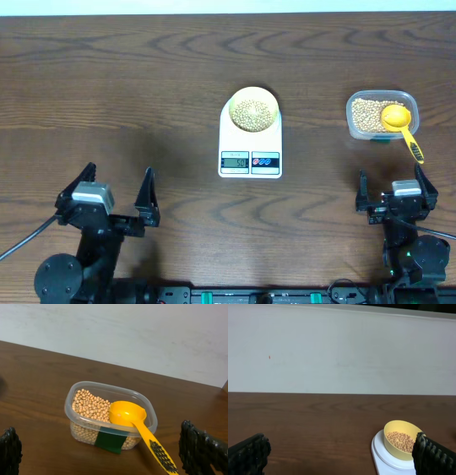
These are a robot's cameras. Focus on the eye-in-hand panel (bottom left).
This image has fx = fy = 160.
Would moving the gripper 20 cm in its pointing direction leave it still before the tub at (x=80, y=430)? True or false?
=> False.
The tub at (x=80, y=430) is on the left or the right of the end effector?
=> That's left.
